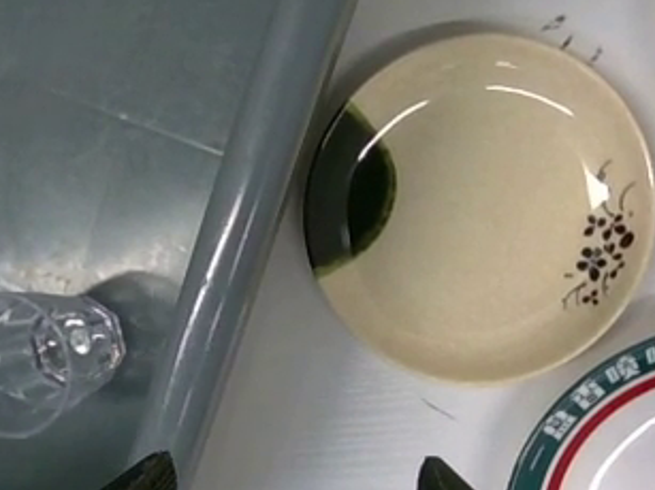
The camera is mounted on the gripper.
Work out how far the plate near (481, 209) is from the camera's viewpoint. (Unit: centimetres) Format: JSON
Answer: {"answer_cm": 37.5}
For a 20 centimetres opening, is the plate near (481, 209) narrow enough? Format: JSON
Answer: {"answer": true}
